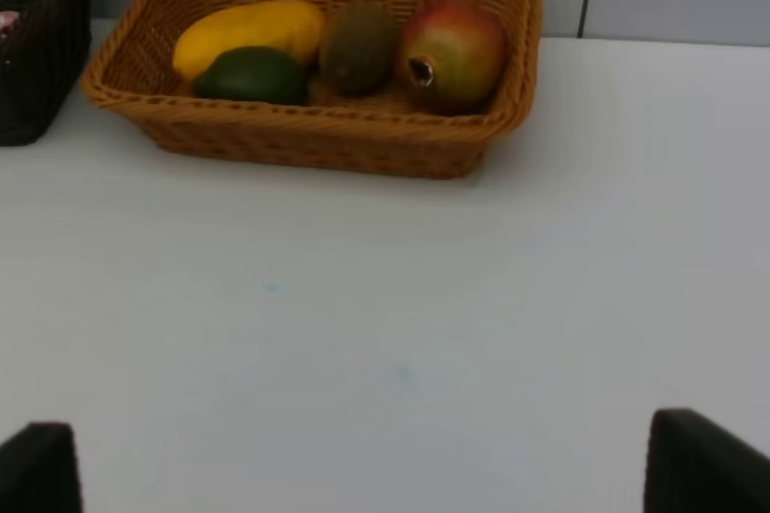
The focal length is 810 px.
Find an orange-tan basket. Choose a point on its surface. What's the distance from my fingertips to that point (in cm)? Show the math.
Where the fingertips would meet: pixel (365, 459), depth ≈ 12.0 cm
Orange-tan basket: pixel (311, 138), depth ≈ 53.9 cm
Forward = object depth − fingertip depth = 53.9 − 12.0 = 41.9 cm
Right of the fingertips ≈ -1.9 cm
Down from the fingertips ≈ -10.5 cm
Total distance = √(forward² + right² + down²) = √(41.9² + (-1.9)² + (-10.5)²) = 43.2 cm
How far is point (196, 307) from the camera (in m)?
0.496
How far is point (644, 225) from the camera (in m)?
0.513
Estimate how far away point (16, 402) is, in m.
0.459
